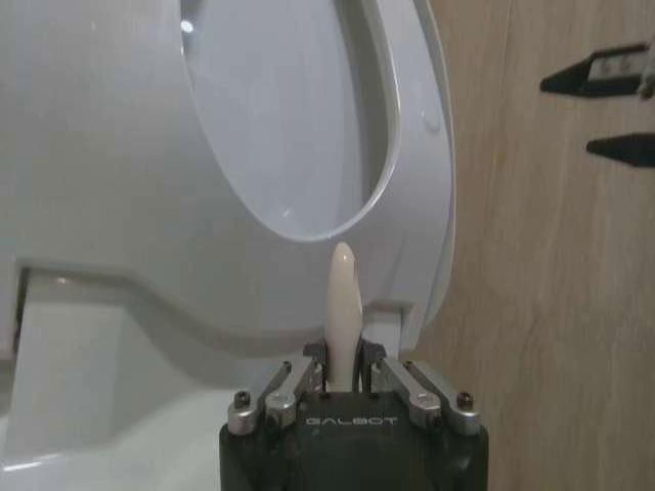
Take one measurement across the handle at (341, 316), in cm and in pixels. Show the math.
Physical size ~ 2.0 cm
Opposite edges: (327, 316), (362, 318)
Size in pixels = sqrt((362 - 327)**2 + (318 - 316)**2) = 35 px
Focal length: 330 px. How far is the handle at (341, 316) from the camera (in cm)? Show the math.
Depth = focal length * physical size / size in pixels = 330 * 2.0 / 35 = 18.9 cm
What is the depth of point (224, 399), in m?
0.275
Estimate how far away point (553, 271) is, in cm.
56.6
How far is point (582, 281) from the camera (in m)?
0.529
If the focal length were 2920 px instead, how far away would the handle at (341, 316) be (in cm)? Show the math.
Depth = focal length * physical size / size in pixels = 2920 * 2.0 / 35 = 166.9 cm
